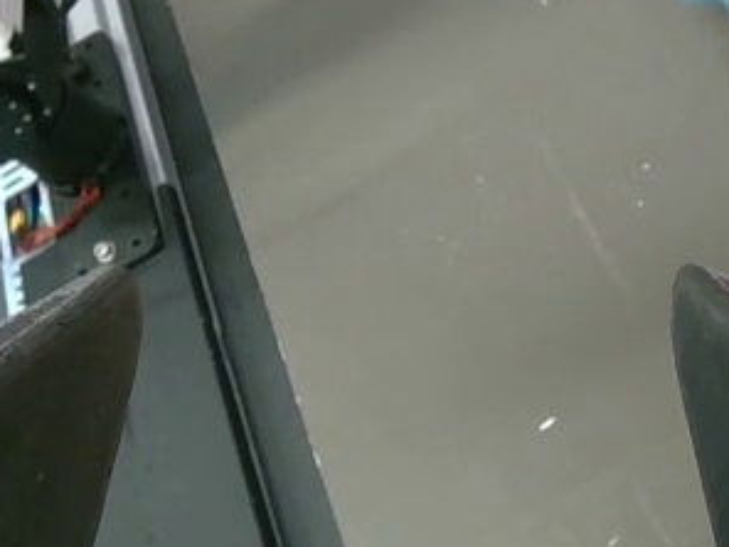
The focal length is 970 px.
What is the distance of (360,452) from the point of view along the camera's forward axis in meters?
0.514

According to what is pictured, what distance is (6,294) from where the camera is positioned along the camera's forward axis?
653 millimetres

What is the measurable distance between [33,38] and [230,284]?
182mm

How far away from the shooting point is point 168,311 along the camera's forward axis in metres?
0.594

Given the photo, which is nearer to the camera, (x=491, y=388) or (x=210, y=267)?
(x=491, y=388)

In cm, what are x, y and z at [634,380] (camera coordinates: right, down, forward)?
(13.0, 5.1, 46.6)

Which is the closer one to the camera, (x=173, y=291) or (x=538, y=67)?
(x=538, y=67)

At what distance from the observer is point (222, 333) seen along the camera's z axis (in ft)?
1.914

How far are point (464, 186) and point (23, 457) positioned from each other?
44.7cm

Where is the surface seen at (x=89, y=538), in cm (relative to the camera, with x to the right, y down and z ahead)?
(-3.6, 3.4, 13.4)

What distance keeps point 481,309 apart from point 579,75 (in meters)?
0.145

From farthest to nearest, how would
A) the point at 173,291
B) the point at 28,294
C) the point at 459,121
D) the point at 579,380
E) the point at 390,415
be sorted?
the point at 28,294, the point at 173,291, the point at 459,121, the point at 390,415, the point at 579,380

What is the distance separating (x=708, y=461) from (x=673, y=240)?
36.5cm

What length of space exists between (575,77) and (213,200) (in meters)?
0.240

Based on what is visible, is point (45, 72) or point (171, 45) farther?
point (171, 45)

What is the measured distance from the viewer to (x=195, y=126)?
64.8cm

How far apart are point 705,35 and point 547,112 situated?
9.6 centimetres

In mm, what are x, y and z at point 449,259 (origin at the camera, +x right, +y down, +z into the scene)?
(47, -8, 529)

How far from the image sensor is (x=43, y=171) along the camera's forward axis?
2.044 feet

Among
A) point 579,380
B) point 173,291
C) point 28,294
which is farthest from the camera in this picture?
point 28,294

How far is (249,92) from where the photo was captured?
63.5 cm

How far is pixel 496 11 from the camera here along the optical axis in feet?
1.879

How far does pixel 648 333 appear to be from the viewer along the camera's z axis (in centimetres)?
46.9
